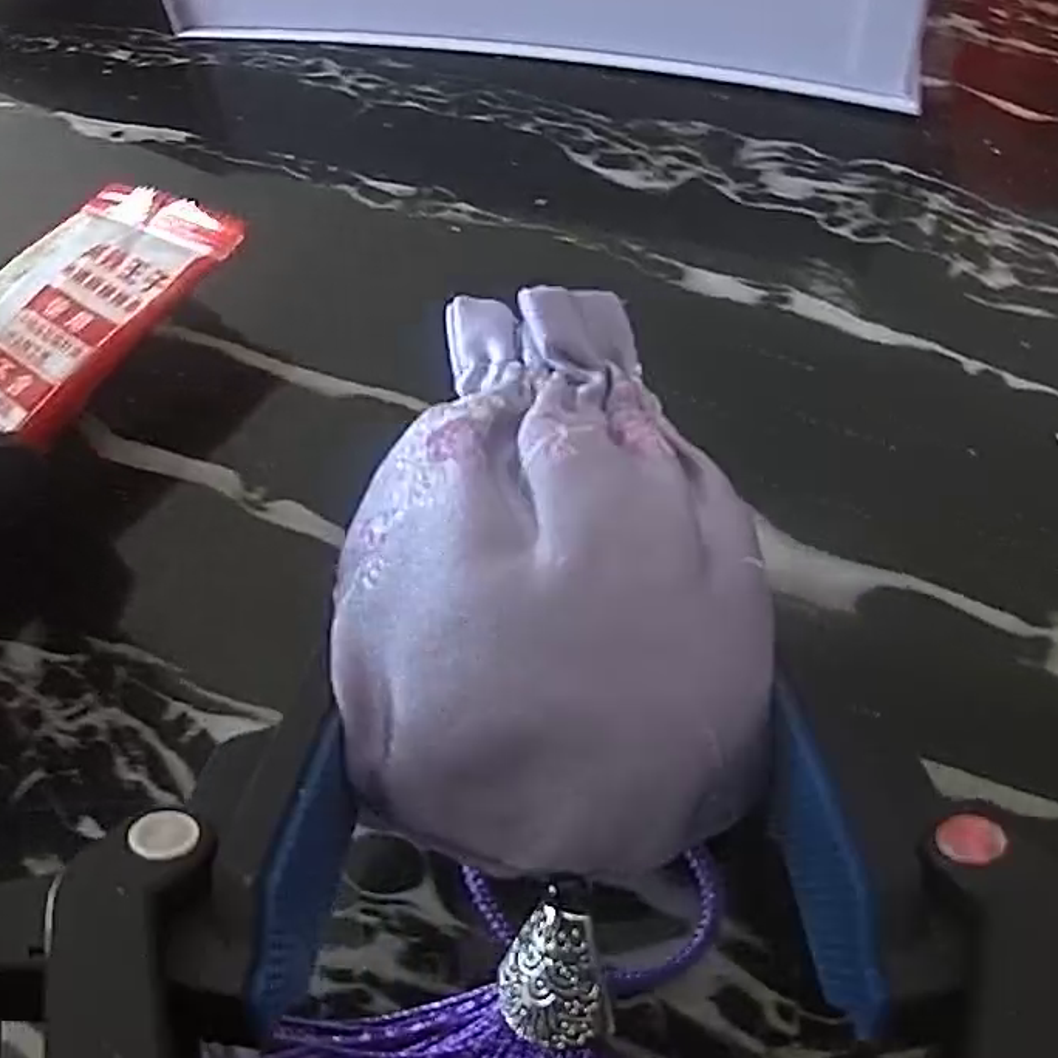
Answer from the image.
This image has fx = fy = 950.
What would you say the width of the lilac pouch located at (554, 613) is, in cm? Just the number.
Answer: 4.9
